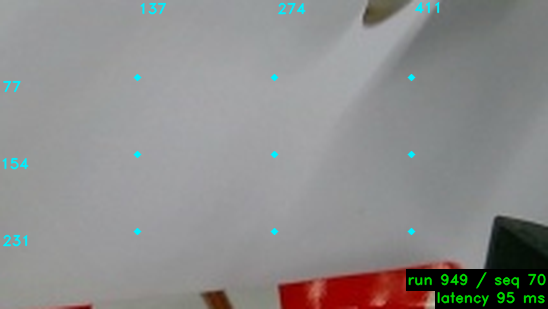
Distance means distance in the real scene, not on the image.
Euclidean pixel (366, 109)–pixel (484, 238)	2.4 inches.
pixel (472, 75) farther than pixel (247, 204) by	1.3 inches.
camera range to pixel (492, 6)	9.7 inches.
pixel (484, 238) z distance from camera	7.8 inches.
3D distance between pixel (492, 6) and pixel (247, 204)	5.1 inches.
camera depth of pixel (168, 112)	8.4 inches.
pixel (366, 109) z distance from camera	8.7 inches.
